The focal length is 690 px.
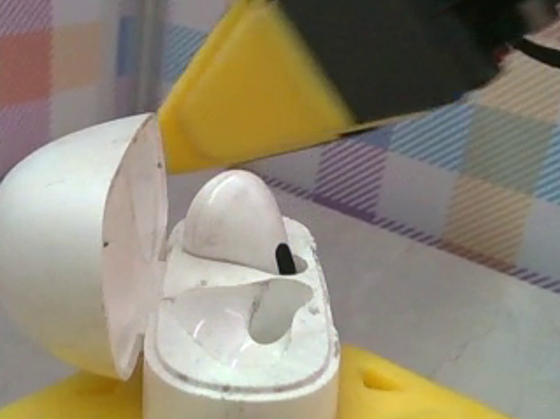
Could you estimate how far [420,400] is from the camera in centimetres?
7.6

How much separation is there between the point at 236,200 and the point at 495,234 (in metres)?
0.791

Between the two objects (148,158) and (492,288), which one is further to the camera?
(492,288)

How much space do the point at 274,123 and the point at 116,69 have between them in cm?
85.7

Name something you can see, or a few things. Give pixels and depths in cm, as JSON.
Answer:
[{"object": "case", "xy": [237, 414], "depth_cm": 6.3}]

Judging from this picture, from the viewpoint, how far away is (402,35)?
0.164m

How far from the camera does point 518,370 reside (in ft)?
2.064

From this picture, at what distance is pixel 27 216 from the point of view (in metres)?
0.066

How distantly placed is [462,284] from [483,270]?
50 mm

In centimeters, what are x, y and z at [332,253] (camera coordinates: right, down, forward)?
(5.6, 4.6, 76.6)

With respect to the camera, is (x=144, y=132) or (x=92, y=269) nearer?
(x=92, y=269)

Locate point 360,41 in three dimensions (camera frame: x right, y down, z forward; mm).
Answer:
(19, -40, 160)

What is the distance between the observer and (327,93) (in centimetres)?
15.7

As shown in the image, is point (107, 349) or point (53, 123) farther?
point (53, 123)

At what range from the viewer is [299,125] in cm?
16.1

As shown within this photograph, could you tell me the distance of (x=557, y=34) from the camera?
0.730 m

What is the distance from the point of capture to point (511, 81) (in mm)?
770
